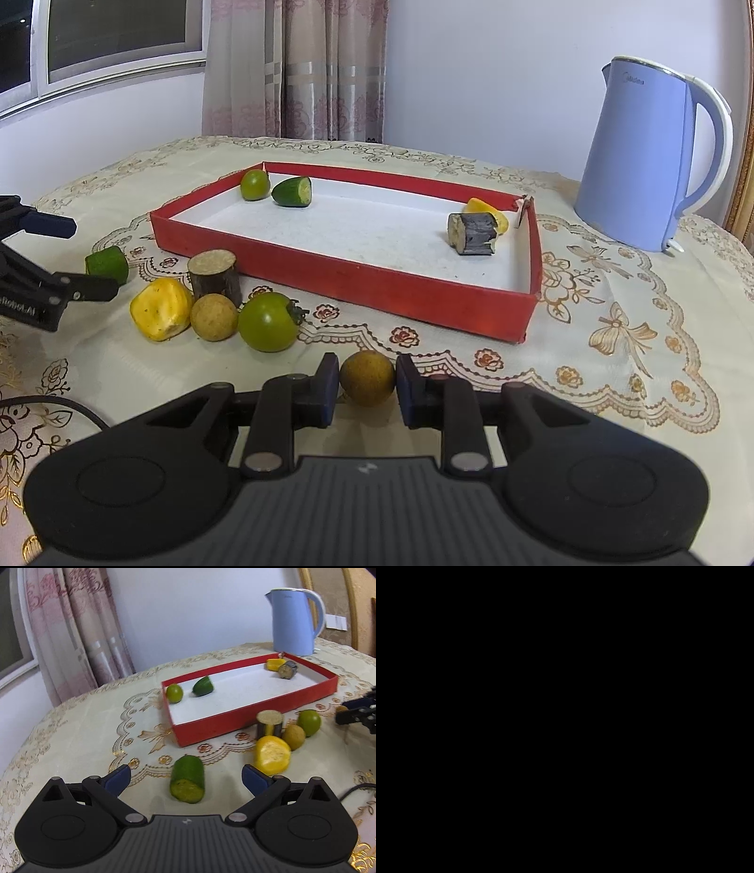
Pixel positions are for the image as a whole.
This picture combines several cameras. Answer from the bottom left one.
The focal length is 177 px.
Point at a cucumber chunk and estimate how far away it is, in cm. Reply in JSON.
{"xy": [188, 781], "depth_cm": 14.9}
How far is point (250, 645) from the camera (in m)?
0.620
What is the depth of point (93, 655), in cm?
78.1
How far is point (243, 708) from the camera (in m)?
0.209
